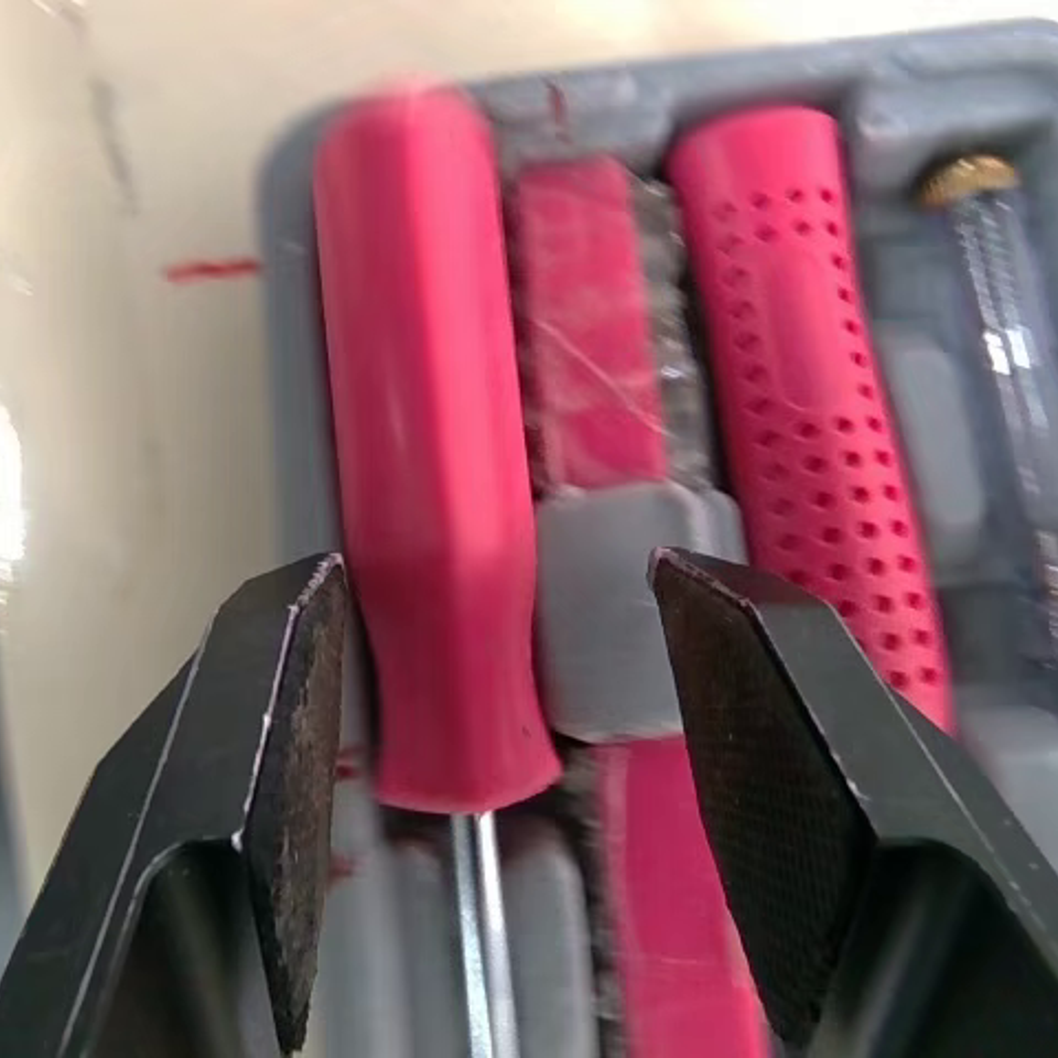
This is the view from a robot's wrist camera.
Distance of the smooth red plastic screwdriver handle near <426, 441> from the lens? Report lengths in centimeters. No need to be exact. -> 10 centimeters
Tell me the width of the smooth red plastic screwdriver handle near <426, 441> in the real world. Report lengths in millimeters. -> 23 millimeters
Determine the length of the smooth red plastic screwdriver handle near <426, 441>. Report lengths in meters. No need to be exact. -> 0.08 meters
